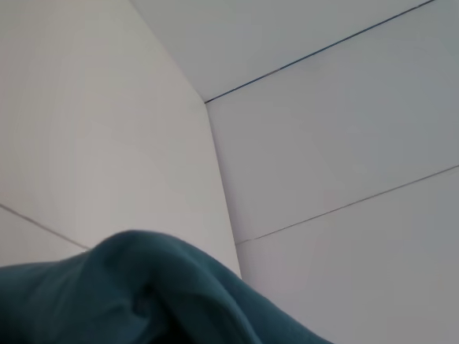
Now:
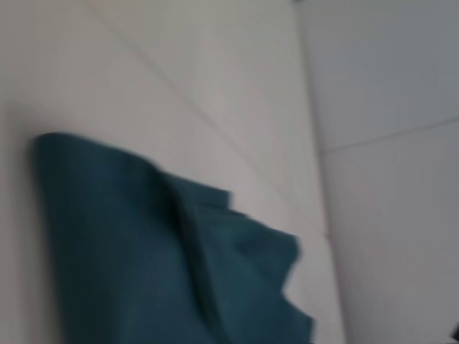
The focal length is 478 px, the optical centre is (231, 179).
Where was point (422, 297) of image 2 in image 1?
out of view
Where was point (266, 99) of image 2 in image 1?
[176, 209]
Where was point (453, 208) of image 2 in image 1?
[365, 289]
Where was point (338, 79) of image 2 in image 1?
[250, 173]
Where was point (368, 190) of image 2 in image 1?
[289, 278]
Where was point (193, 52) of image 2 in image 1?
[89, 191]
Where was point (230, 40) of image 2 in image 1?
[132, 164]
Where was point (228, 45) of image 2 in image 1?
[130, 170]
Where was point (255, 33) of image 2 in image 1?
[161, 148]
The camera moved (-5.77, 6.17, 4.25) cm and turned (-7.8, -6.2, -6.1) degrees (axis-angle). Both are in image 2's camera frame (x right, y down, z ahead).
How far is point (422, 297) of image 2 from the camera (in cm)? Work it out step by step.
In image 1: out of view, so can't triangulate
Depth by eye ≈ 80.8 cm
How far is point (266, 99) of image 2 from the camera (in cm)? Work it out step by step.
In image 1: (176, 209)
Lens distortion: small
With the camera's turn undone = (176, 209) rotated by (7.8, 6.2, 6.1) degrees = (229, 141)
Parallax in y = 141 - 99 = 42 px
Pixels from centre = 141 - 179 = -38 px
Depth = (focal length * move down - pixels from centre * move ahead) / parallax = (478 * 6.17 - (-38) * 4.25) / 42 = (2949.26 - (-161.5)) / 42 = 3110.76 / 42 = 74.1 cm
